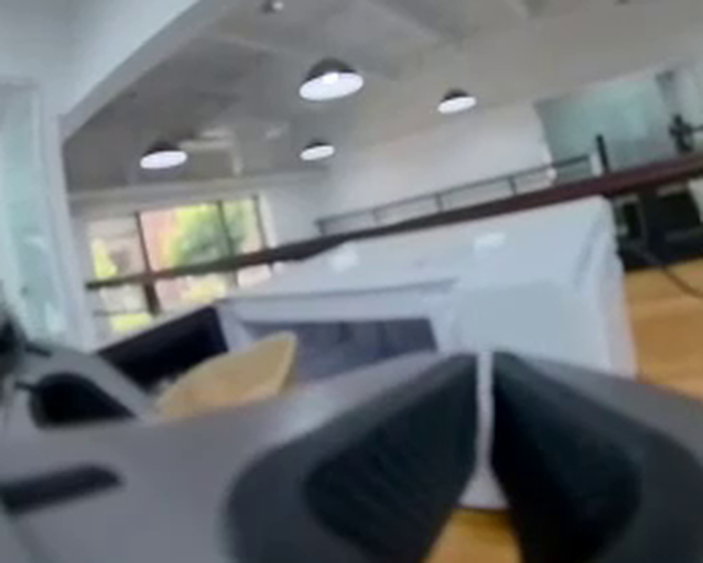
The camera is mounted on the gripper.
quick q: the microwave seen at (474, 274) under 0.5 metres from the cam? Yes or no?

yes

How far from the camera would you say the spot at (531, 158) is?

4.71 metres

